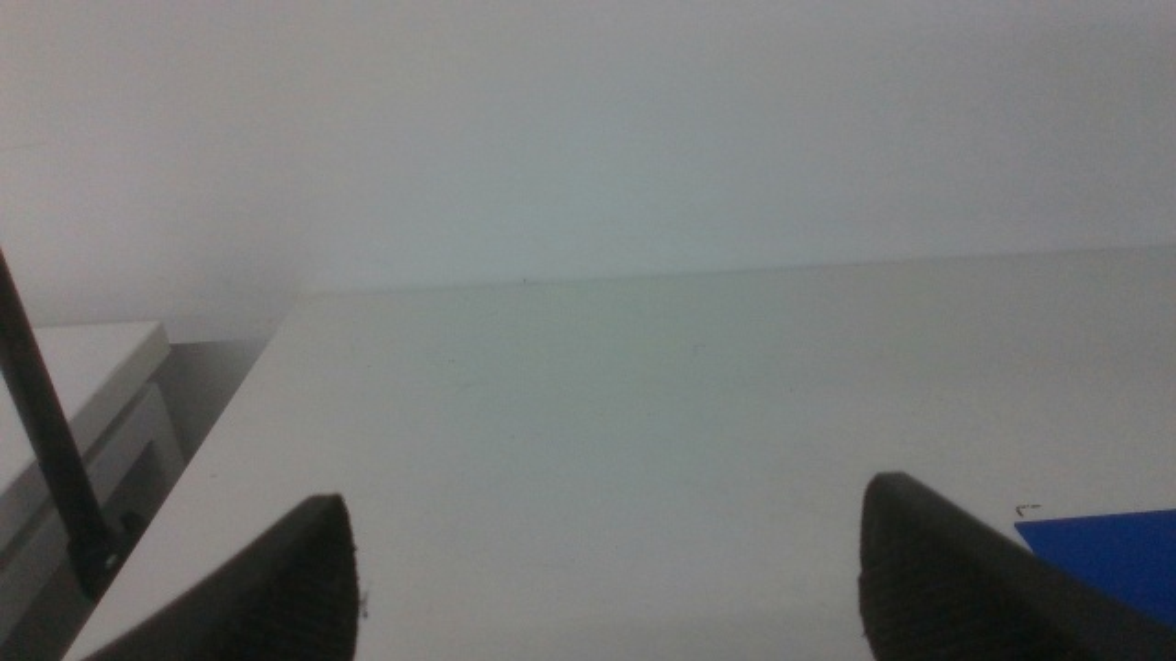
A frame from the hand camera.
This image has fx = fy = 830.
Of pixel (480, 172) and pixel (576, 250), pixel (576, 250) is lower.
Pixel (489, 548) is 0 millimetres above the work surface.
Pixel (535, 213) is 62 millimetres above the work surface.
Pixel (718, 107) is 131 millimetres above the work surface.
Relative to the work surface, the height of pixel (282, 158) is 115 millimetres.
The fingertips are 176 millimetres off the work surface.
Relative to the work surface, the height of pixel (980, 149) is 88 millimetres.
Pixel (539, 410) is 0 millimetres above the work surface.
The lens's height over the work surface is 254 millimetres.
